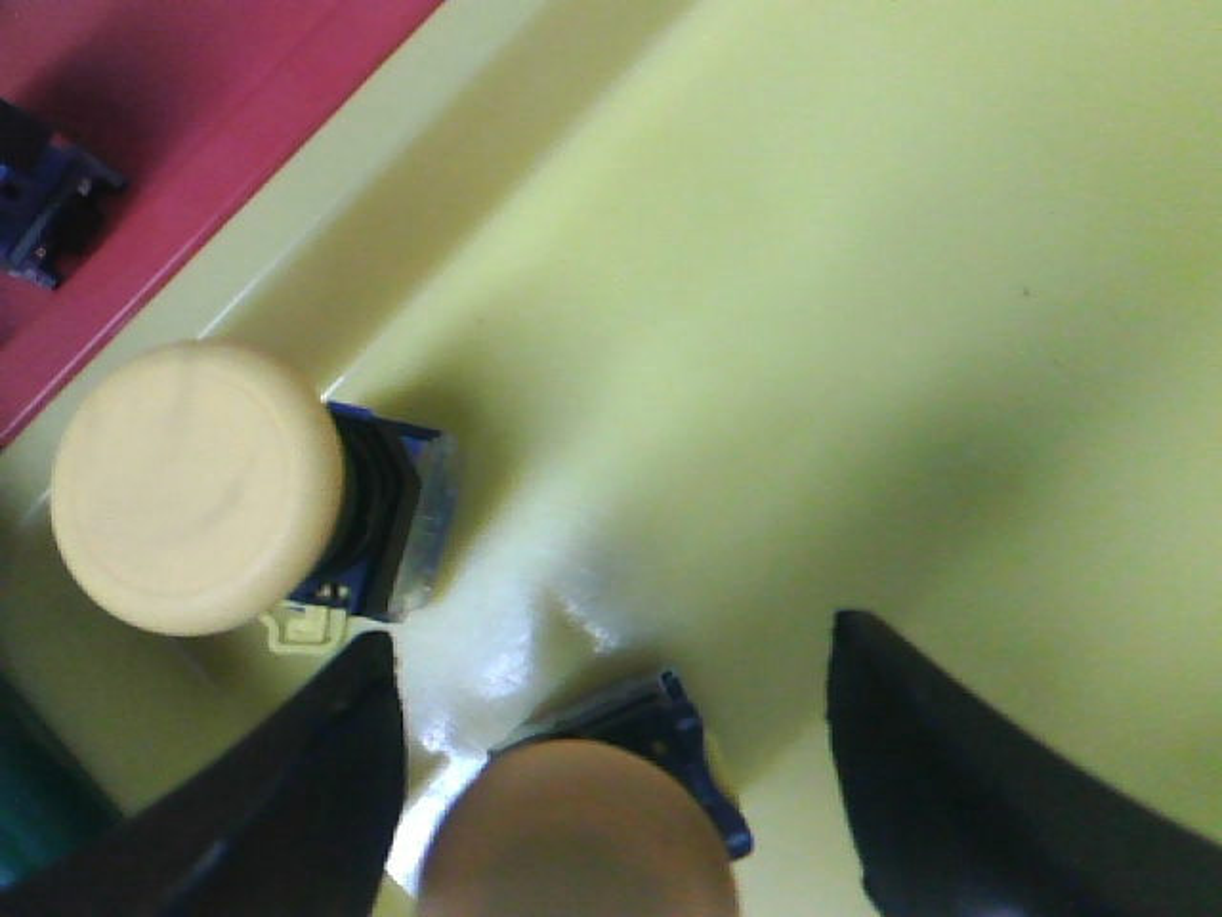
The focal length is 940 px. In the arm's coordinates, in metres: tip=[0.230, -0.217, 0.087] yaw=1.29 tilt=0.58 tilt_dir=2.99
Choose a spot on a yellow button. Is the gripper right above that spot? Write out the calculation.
Yellow button: pixel (197, 478)
Going straight down, the gripper lands at: (656, 675)
Error right in the image ≈ -0.054 m
Error up in the image ≈ 0.028 m
Image right, in the arm's axes = (cos(yaw), sin(yaw)) = (cos(1.29), sin(1.29)) = (0.277, 0.961)
Image up, in the arm's axes = (-sin(yaw), cos(yaw)) = (-0.961, 0.277)
Move = error right · image right + error up · image up = -0.054 · (0.277, 0.961) + 0.028 · (-0.961, 0.277) = (-0.042, -0.044) m
Target = tip + move = (0.230, -0.217) + (-0.042, -0.044) = (0.188, -0.261) m
Length of the move = √((-0.042)² + (-0.044)²) = 0.061 m
Lined up (within 0.02 m)? 0.061 ≥ 0.02, so no
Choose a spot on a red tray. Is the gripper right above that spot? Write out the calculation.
Red tray: pixel (193, 94)
Going straight down, the gripper lands at: (656, 675)
Error right in the image ≈ -0.100 m
Error up in the image ≈ 0.127 m
Image right, in the arm's axes = (cos(yaw), sin(yaw)) = (cos(1.29), sin(1.29)) = (0.277, 0.961)
Image up, in the arm's axes = (-sin(yaw), cos(yaw)) = (-0.961, 0.277)
Move = error right · image right + error up · image up = -0.100 · (0.277, 0.961) + 0.127 · (-0.961, 0.277) = (-0.150, -0.061) m
Target = tip + move = (0.230, -0.217) + (-0.150, -0.061) = (0.080, -0.278) m
Length of the move = √((-0.150)² + (-0.061)²) = 0.162 m
Lined up (within 0.02 m)? 0.162 ≥ 0.02, so no
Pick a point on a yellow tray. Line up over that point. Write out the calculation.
Yellow tray: pixel (799, 310)
Going straight down, the gripper lands at: (656, 675)
Error right in the image ≈ 0.030 m
Error up in the image ≈ 0.072 m
Image right, in the arm's axes = (cos(yaw), sin(yaw)) = (cos(1.29), sin(1.29)) = (0.277, 0.961)
Image up, in the arm's axes = (-sin(yaw), cos(yaw)) = (-0.961, 0.277)
Move = error right · image right + error up · image up = 0.030 · (0.277, 0.961) + 0.072 · (-0.961, 0.277) = (-0.061, 0.049) m
Target = tip + move = (0.230, -0.217) + (-0.061, 0.049) = (0.169, -0.168) m
Length of the move = √((-0.061)² + 0.049²) = 0.078 m
Lined up already (within 0.02 m)? 0.078 ≥ 0.02, so no
